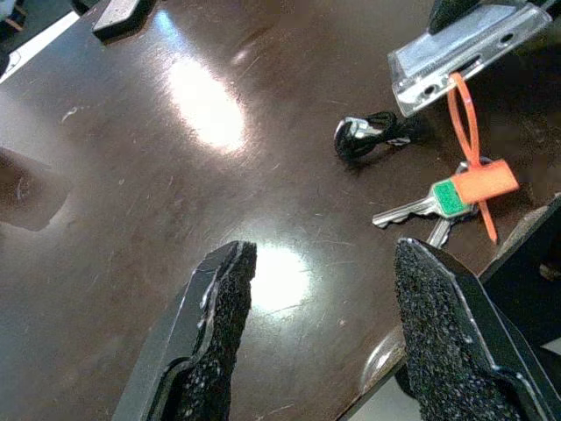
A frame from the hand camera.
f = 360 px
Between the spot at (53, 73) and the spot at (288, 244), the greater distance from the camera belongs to the spot at (53, 73).
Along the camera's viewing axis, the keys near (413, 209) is 17.7 centimetres out.
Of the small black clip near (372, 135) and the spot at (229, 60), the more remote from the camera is the spot at (229, 60).
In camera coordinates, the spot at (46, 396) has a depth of 21.3 centimetres.
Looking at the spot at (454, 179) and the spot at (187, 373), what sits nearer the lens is the spot at (187, 373).
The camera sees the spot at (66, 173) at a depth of 33.8 centimetres.
